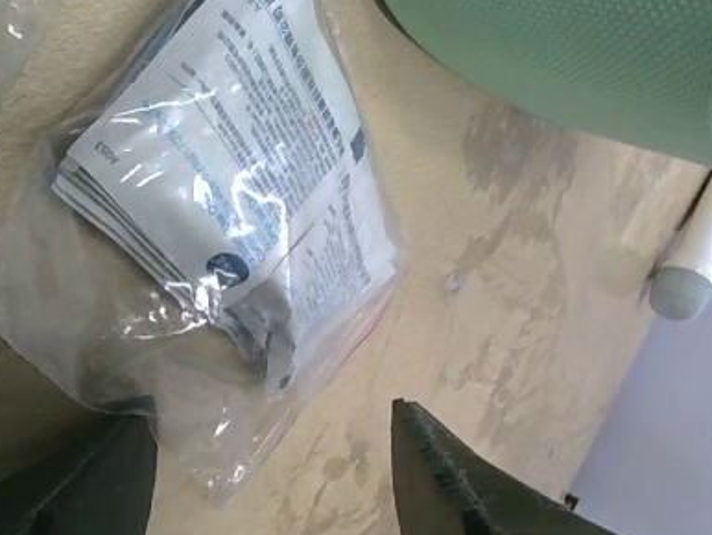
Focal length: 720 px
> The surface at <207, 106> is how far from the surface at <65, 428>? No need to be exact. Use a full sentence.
The segment joining the surface at <65, 428> and the surface at <207, 106> has a length of 7 cm.
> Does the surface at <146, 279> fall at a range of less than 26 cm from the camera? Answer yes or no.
Yes.
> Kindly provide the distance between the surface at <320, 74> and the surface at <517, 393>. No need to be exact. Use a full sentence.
The Euclidean distance from the surface at <320, 74> to the surface at <517, 393> measures 31 cm.
